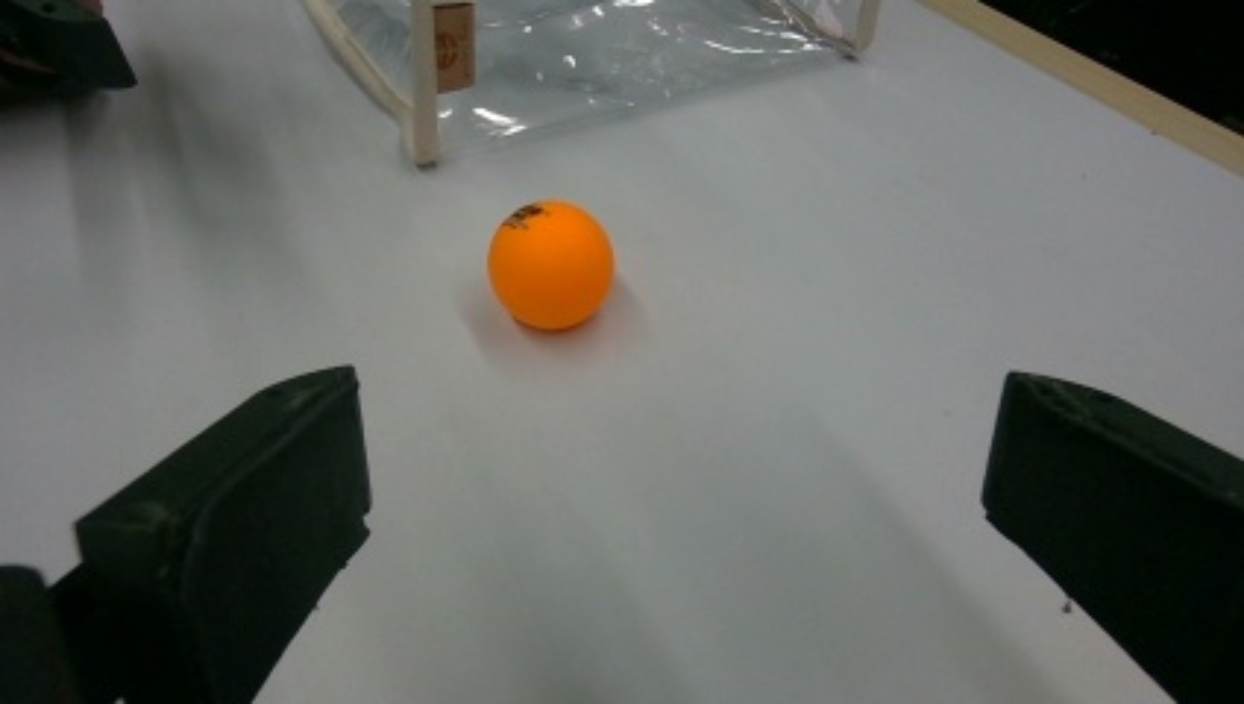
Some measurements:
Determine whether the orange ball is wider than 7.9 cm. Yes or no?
no
